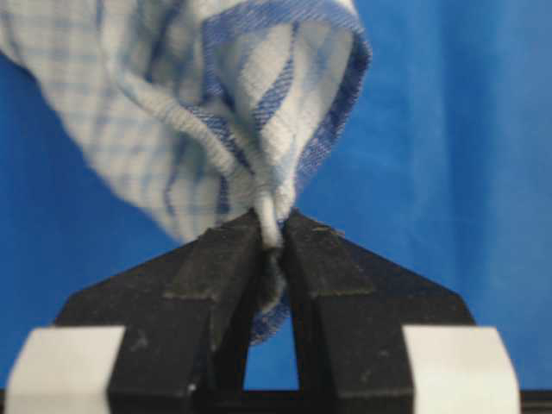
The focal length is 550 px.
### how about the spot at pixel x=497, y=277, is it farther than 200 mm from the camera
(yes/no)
Yes

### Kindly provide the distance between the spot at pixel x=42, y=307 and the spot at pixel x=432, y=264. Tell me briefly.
Approximately 207 mm.

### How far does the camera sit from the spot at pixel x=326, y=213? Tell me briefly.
Looks like 300 mm.

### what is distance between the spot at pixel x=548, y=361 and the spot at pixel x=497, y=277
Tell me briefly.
Estimated: 54 mm.

